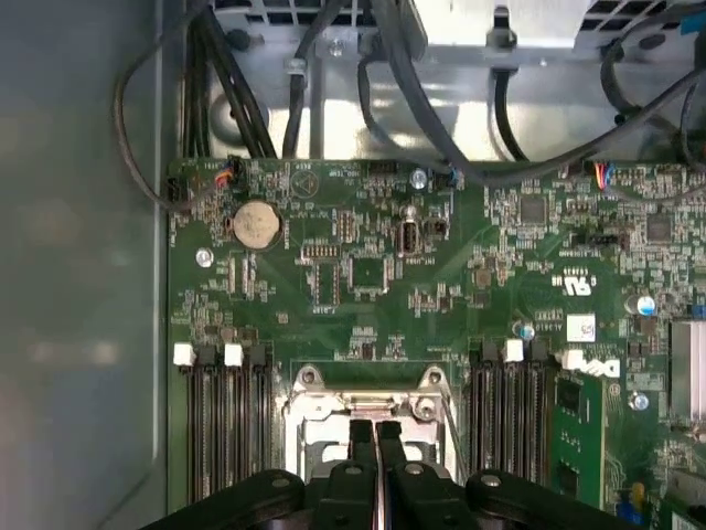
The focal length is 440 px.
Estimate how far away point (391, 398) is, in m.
0.189
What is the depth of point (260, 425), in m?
0.191
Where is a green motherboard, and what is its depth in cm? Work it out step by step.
Position in the image: (553, 293)
Opposite edges: (168, 338), (692, 343)
Apparent size = √((692 − 168)² + (343 − 338)²) = 524 px
Real size ≈ 22.8 cm
Depth = focal length × real size ÷ apparent size = 440 × 22.8 ÷ 524 = 19.1 cm
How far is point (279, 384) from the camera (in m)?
0.193
